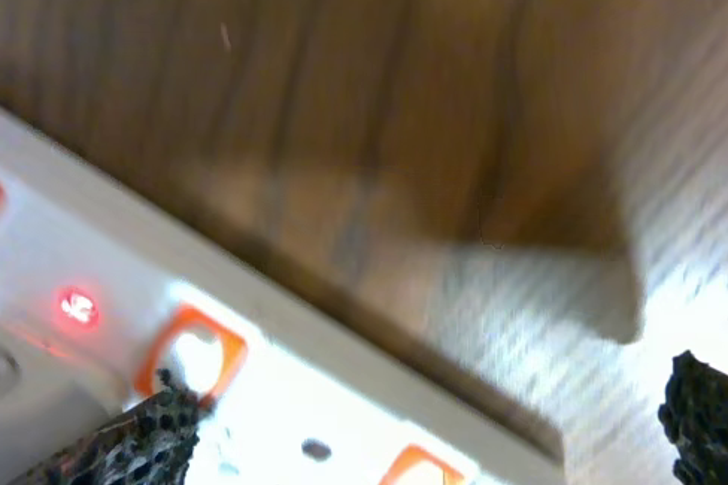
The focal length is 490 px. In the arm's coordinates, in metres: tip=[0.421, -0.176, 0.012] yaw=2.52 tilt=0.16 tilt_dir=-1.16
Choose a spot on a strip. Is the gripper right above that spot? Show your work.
Strip: pixel (276, 409)
Going straight down, the gripper lands at: (409, 392)
Error right in the picture ≈ -0.026 m
Error up in the picture ≈ 0.000 m
Picture right, in the arm's axes = (cos(yaw), sin(yaw)) = (cos(2.52), sin(2.52)) = (-0.813, 0.582)
Picture up, in the arm's axes = (-sin(yaw), cos(yaw)) = (-0.582, -0.813)
Move = error right × picture right + error up × picture up = -0.026 × (-0.813, 0.582) + 0.000 × (-0.582, -0.813) = (0.021, -0.015) m
Goal = tip + move = (0.421, -0.176) + (0.021, -0.015) = (0.442, -0.191) m
Distance to move = √(0.021² + (-0.015)²) = 0.026 m
Lined up (within 0.02 m)? 0.026 ≥ 0.02, so no
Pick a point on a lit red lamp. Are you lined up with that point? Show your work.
Lit red lamp: pixel (75, 306)
Going straight down, the gripper lands at: (409, 392)
Error right in the picture ≈ -0.065 m
Error up in the picture ≈ 0.020 m
Picture right, in the arm's axes = (cos(yaw), sin(yaw)) = (cos(2.52), sin(2.52)) = (-0.813, 0.582)
Picture up, in the arm's axes = (-sin(yaw), cos(yaw)) = (-0.582, -0.813)
Move = error right × picture right + error up × picture up = -0.065 × (-0.813, 0.582) + 0.020 × (-0.582, -0.813) = (0.041, -0.054) m
Goal = tip + move = (0.421, -0.176) + (0.041, -0.054) = (0.462, -0.230) m
Distance to move = √(0.041² + (-0.054)²) = 0.068 m
Lined up (within 0.02 m)? 0.068 ≥ 0.02, so no
